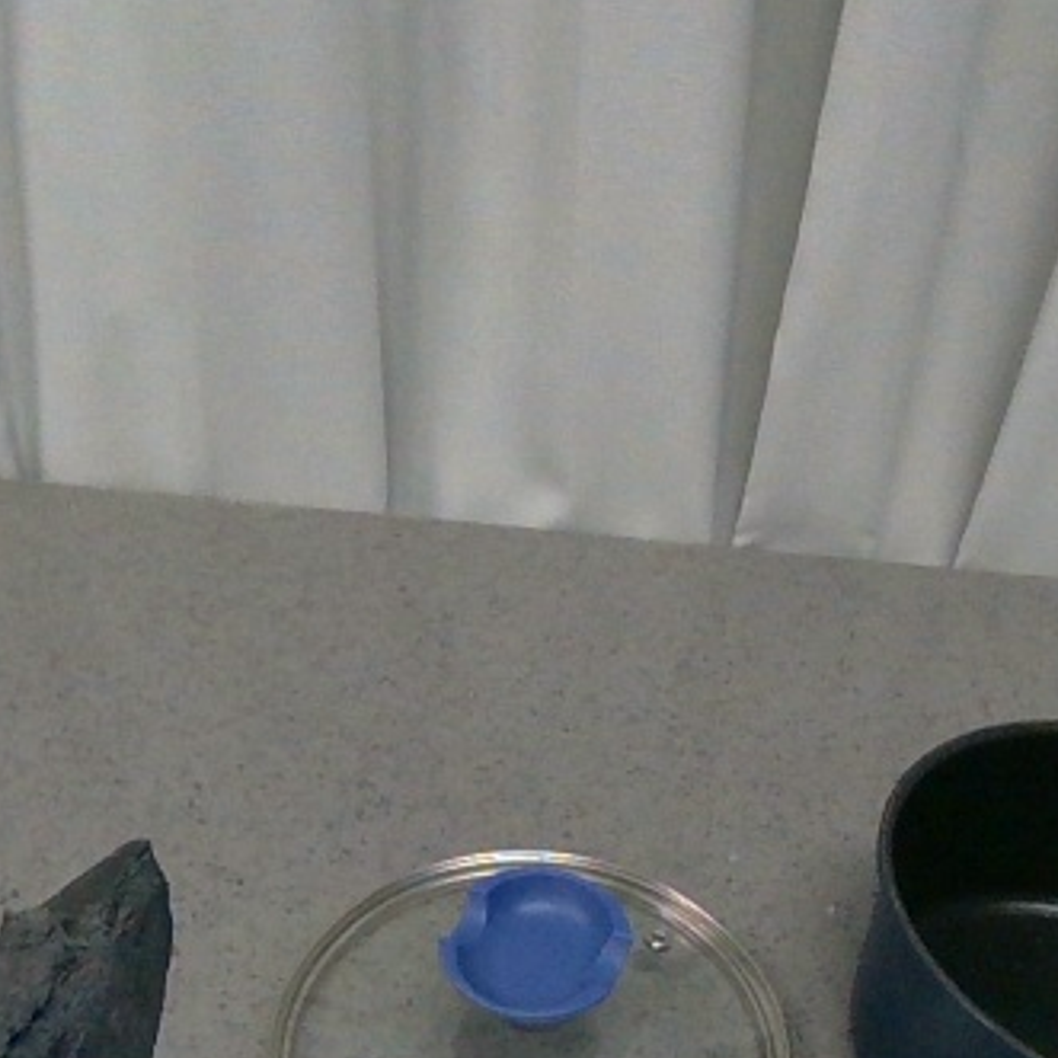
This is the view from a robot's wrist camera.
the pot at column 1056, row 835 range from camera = 47.3 cm
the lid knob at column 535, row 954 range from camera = 40.3 cm
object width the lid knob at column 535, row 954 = 5.4 cm
